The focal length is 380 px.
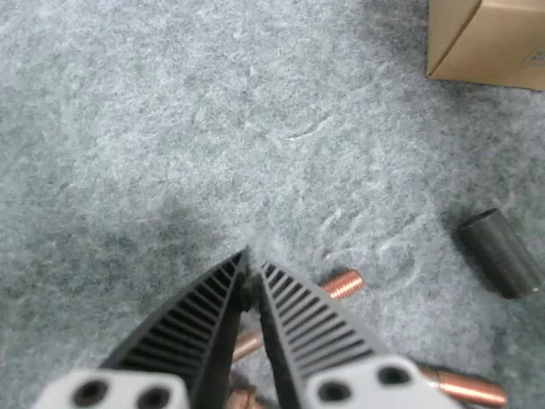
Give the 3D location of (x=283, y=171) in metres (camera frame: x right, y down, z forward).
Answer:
(0.005, -0.015, 0.175)

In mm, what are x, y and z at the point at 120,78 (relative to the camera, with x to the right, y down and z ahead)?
(-73, -60, 186)

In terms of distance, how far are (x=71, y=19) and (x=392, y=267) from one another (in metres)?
0.197

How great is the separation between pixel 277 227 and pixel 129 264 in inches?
2.58

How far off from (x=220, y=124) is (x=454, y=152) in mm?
108

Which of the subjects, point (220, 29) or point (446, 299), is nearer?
point (446, 299)

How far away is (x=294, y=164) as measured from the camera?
0.176 meters

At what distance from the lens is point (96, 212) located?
171 mm

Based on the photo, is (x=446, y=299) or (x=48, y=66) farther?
(x=48, y=66)

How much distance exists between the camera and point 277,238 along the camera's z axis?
0.552 feet

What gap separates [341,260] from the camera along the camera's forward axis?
16.5 cm

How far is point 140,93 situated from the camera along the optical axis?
7.25 inches

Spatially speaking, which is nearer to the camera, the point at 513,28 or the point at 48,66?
the point at 513,28

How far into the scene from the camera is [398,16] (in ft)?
0.633

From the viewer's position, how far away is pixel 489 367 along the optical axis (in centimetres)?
15.5

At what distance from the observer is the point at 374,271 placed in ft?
0.539

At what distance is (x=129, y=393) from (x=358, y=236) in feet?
0.394
